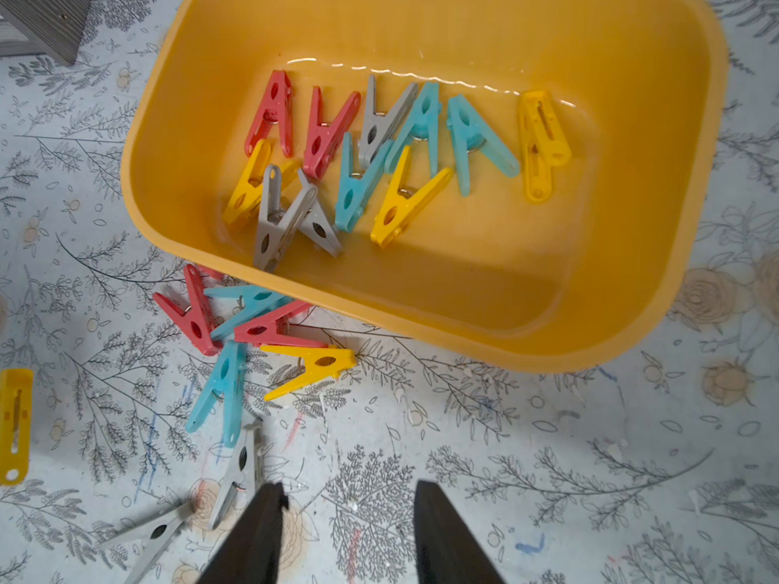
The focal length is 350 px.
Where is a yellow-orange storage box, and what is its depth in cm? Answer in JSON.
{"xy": [449, 336], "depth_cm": 13.3}
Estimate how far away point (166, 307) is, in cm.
21.9
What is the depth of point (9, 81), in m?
0.301
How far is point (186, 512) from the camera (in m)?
0.203
